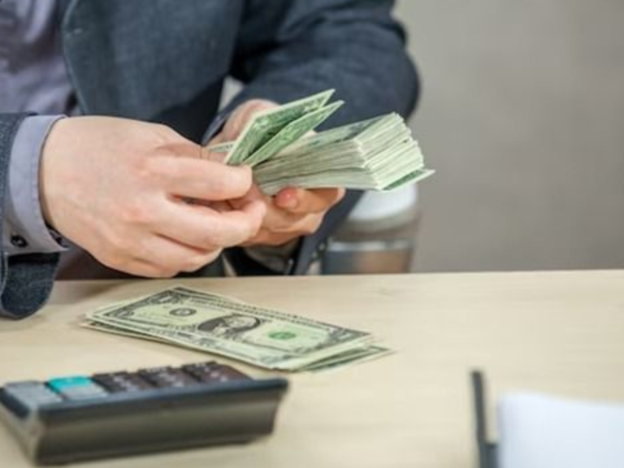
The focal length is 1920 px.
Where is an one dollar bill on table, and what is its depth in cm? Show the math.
Location: (235, 331)
Edges: (88, 314), (390, 352)
Apparent size = sqrt((390 - 88)^2 + (352 - 314)^2) = 304 px
Physical size: about 16.7 cm
Distance = focal length * physical size / apparent size = 1920 * 16.7 / 304 = 105.5 cm
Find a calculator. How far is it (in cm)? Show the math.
Location: (136, 411)
Edges: (4, 422), (279, 401)
Apparent size = sqrt((279 - 4)^2 + (422 - 401)^2) = 276 px
Physical size: about 12.7 cm
Distance = focal length * physical size / apparent size = 1920 * 12.7 / 276 = 88.3 cm
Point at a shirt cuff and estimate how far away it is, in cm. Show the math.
Location: (27, 192)
Edges: (25, 253), (32, 115)
Apparent size = sqrt((32 - 25)^2 + (253 - 115)^2) = 138 px
Physical size: about 8.0 cm
Distance = focal length * physical size / apparent size = 1920 * 8.0 / 138 = 111.3 cm
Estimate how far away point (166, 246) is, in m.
1.11
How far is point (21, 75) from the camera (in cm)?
144.6
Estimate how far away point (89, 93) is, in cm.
141.9
